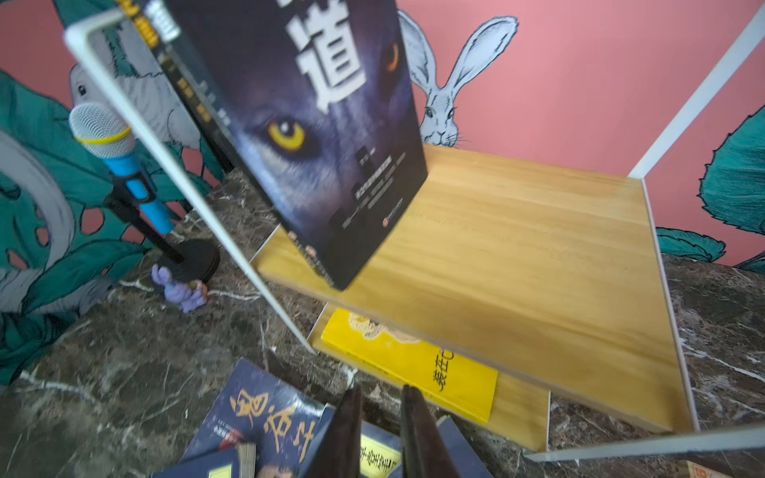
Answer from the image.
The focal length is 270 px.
To bring the camera into contact with one of the yellow book at (455,382) or the black wolf-cover book at (309,96), which needs more travel?
the yellow book
Is pulling the black wolf-cover book at (309,96) to the left in the photo a way to move it away from the yellow book at (455,382)?
yes
If the yellow book at (455,382) is nudged a bit to the right in the camera view, does the horizontal gap between it and the black wolf-cover book at (309,96) shrink?
no
If y grows downward from the top of the photo, does the black wolf-cover book at (309,96) have a bigger y than the yellow book at (455,382)?
no
If the gripper traveled in a straight line from the camera to each object, which trip would be longer, the yellow book at (455,382) or the black wolf-cover book at (309,96)?
the yellow book
